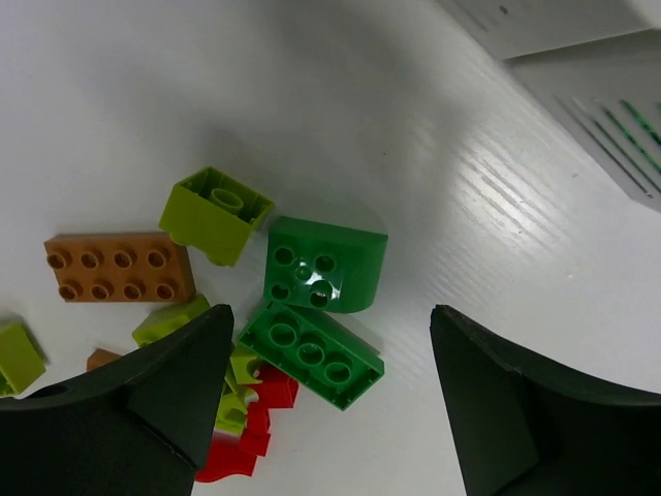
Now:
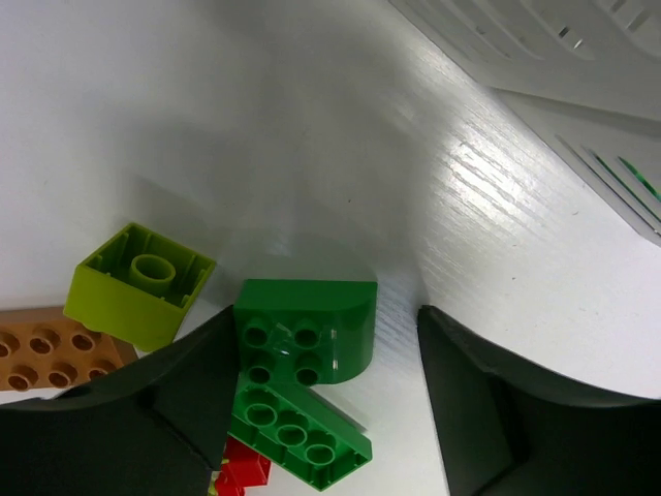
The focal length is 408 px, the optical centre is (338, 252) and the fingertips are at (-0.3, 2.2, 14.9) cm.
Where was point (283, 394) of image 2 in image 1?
[302, 314]
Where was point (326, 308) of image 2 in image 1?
[343, 243]
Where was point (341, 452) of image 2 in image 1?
[358, 371]
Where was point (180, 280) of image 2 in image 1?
[247, 209]
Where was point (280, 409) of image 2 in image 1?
[300, 331]
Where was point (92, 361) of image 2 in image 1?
[159, 278]
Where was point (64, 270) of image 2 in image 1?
[149, 202]
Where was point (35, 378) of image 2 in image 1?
[112, 291]
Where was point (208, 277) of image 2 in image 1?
[268, 211]
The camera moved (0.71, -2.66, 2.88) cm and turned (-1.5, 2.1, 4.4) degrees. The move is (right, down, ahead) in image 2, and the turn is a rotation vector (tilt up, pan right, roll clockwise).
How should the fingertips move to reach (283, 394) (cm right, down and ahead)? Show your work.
Same point in image 1: (302, 314)
Lens distortion: small
Without the rotation = (302, 314) rotated by (1.5, -2.1, -4.4) degrees = (292, 306)
Parallax in y = 306 − 394 = -88 px
Pixels from centre = 306 − 252 = 54 px
Depth = (focal length × move down − pixels from centre × move ahead) / parallax = (408 × (-2.66) − 54 × 2.88) / (-88) = (-1085.28 − 155.52) / (-88) = -1240.8 / (-88) = 14.1 cm
Right of the camera = (x − centre x) × depth / focal length = (283 − 338) × 14.1 / 408 = -1.9 cm
Down from the camera = (y − centre y) × depth / focal length = (394 − 252) × 14.1 / 408 = 4.9 cm
From the fingertips = (right, down, depth) − fingertips = (-1.9, 4.9, 14.1) − (-0.3, 2.2, 14.9) = (-1.6, 2.7, -0.8) cm
Would closing now pinch that exact spot? maybe
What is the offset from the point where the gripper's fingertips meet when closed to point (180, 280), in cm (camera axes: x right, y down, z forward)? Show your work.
Same point in image 1: (247, 209)
Lens distortion: small
Without the rotation = (247, 209) rotated by (1.5, -2.1, -4.4) degrees = (227, 206)
Parallax in y = 206 − 280 = -74 px
Pixels from centre = 206 − 252 = -46 px
Depth = (focal length × move down − pixels from centre × move ahead) / parallax = (408 × (-2.66) − (-46) × 2.88) / (-74) = (-1085.28 − (-132.48)) / (-74) = -952.8 / (-74) = 12.9 cm
Right of the camera = (x − centre x) × depth / focal length = (180 − 338) × 12.9 / 408 = -5.0 cm
Down from the camera = (y − centre y) × depth / focal length = (280 − 252) × 12.9 / 408 = 0.9 cm
From the fingertips = (right, down, depth) − fingertips = (-5.0, 0.9, 12.9) − (-0.3, 2.2, 14.9) = (-4.7, -1.3, -2.0) cm
Would closing now pinch that exact spot? no
